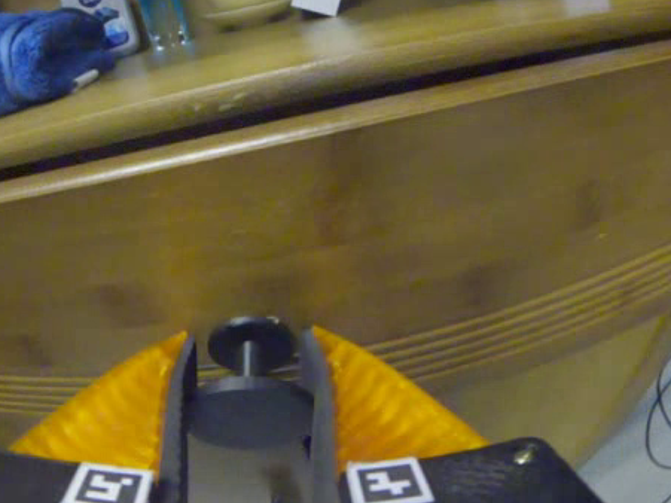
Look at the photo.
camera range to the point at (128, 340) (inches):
6.5
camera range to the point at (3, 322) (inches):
6.1
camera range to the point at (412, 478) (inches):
3.0
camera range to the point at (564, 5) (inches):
7.6
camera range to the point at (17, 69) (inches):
7.4
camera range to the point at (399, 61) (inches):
6.0
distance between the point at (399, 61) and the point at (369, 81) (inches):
0.5
